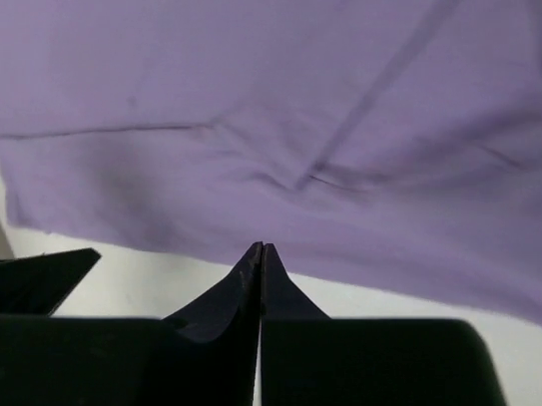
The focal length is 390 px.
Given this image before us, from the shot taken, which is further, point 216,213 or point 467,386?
point 216,213

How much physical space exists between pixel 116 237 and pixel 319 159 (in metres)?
0.284

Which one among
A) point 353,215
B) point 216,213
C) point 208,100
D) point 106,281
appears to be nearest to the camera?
point 353,215

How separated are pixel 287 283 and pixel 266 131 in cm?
18.1

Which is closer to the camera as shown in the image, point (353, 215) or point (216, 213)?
point (353, 215)

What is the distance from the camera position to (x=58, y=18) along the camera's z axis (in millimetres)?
359

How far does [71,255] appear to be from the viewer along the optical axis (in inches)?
12.23

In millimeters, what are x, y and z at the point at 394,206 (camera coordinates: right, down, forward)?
(74, 2, 234)

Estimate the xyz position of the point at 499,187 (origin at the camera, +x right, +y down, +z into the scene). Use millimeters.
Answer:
(116, -8, 196)

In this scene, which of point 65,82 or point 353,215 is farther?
point 65,82

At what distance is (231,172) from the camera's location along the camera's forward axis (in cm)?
30.2

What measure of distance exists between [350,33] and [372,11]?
0.63 inches

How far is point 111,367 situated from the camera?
0.032 metres

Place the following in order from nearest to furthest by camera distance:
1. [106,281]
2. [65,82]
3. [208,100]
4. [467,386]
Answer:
[467,386]
[208,100]
[65,82]
[106,281]

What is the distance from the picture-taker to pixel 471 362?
31mm

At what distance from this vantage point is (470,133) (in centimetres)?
19.4

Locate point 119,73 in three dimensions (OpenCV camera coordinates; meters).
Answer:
(-0.131, -0.112, 0.338)

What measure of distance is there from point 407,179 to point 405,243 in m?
0.042

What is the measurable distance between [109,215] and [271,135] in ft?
0.813

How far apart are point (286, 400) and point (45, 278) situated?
1.074 feet

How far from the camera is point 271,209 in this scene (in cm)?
29.4

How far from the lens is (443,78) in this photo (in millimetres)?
192

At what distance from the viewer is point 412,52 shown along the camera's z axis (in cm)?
19.6
